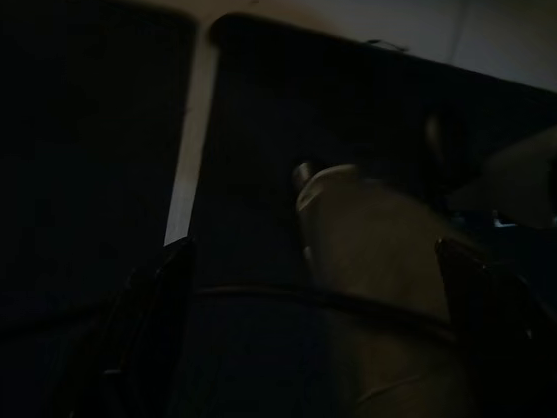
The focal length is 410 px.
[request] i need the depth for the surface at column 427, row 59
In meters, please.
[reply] Roughly 0.590 m.
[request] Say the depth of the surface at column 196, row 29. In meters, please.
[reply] About 0.578 m.
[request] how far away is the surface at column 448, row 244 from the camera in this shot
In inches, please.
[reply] Around 4.1 in.
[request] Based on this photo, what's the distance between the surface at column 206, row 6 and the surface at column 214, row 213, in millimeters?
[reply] Just about 298 mm.
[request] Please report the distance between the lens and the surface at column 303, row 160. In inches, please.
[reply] The surface at column 303, row 160 sits about 23.5 in away.
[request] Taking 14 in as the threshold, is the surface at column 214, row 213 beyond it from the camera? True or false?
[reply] true
